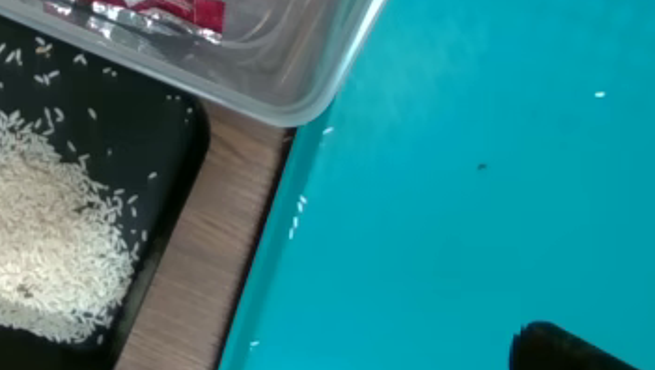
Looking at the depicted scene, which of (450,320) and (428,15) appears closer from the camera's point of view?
(428,15)

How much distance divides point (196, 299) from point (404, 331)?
0.125 metres

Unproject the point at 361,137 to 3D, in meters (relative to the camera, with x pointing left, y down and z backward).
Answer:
(-0.017, -0.027, -0.348)

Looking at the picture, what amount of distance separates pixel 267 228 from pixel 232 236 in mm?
23

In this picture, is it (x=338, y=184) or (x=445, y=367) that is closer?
(x=338, y=184)

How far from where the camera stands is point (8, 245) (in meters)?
0.329

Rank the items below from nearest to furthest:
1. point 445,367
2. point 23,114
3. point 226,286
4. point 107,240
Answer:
point 23,114 < point 107,240 < point 226,286 < point 445,367

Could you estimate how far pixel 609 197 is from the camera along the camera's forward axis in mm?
378

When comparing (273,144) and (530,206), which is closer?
(273,144)

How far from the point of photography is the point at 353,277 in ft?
1.209

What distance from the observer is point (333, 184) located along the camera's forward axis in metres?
0.353

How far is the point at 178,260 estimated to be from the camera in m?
0.353

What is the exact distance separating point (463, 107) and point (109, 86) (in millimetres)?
197

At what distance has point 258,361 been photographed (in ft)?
1.222

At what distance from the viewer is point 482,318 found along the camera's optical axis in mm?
386

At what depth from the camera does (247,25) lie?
0.322 m

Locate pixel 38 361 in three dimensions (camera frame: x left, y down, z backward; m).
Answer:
(0.169, 0.104, -0.341)

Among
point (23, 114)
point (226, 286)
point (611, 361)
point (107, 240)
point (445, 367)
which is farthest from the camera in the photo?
point (445, 367)

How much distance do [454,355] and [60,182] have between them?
0.254m

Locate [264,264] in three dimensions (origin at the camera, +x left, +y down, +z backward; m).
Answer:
(0.038, 0.046, -0.357)

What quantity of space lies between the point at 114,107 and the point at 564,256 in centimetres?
27.3

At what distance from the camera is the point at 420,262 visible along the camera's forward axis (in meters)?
0.372

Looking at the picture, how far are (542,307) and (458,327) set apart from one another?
0.165 ft
